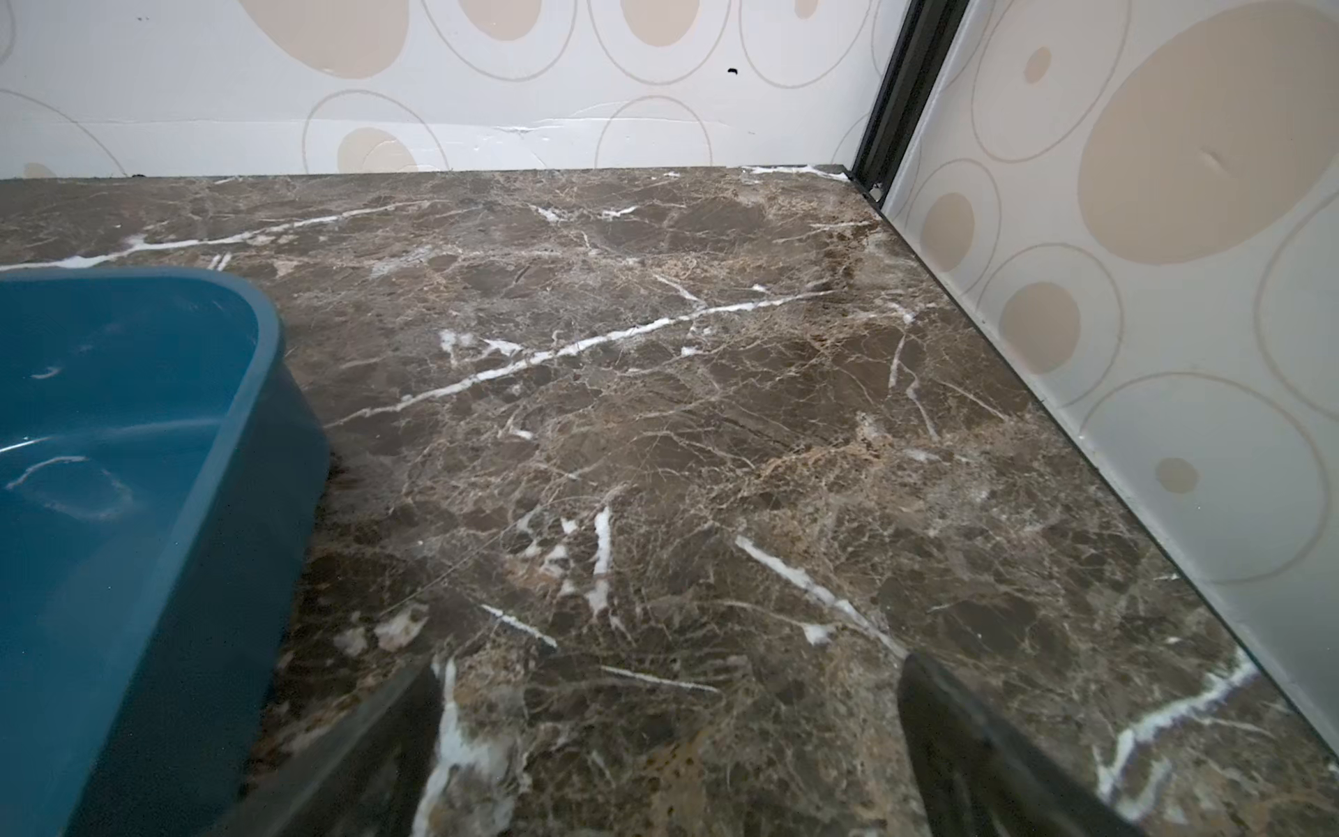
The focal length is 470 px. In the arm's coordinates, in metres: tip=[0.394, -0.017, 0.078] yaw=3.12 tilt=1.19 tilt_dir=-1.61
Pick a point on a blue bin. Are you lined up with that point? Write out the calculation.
Blue bin: pixel (164, 455)
Going straight down, the gripper lands at: (653, 740)
Offset right in the image ≈ -0.194 m
Offset up in the image ≈ 0.087 m
Image right, in the arm's axes = (cos(yaw), sin(yaw)) = (cos(3.12), sin(3.12)) = (-1.000, 0.022)
Image up, in the arm's axes = (-sin(yaw), cos(yaw)) = (-0.022, -1.000)
Move = offset right * image right + offset up * image up = -0.194 * (-1.000, 0.022) + 0.087 * (-0.022, -1.000) = (0.192, -0.091) m
Goal = tip + move = (0.394, -0.017) + (0.192, -0.091) = (0.586, -0.108) m
Distance to move = sqrt(0.192^2 + (-0.091)^2) = 0.212 m
Lined up (within 0.02 m)? 0.212 >= 0.02, so no
